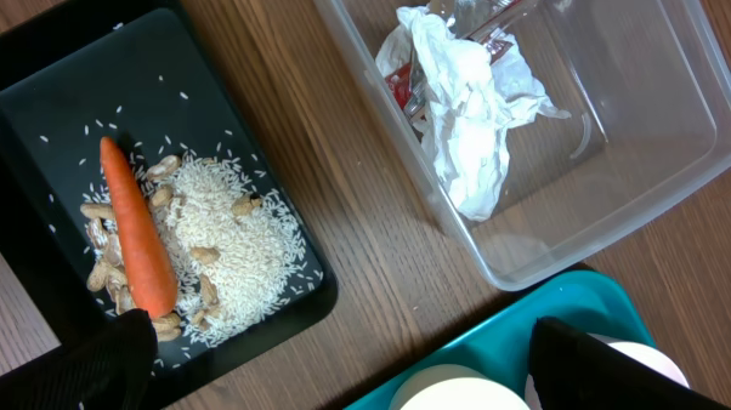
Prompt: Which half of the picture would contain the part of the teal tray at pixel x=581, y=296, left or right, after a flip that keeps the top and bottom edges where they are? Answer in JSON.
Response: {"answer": "left"}

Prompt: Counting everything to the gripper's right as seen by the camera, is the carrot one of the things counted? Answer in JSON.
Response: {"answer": "no"}

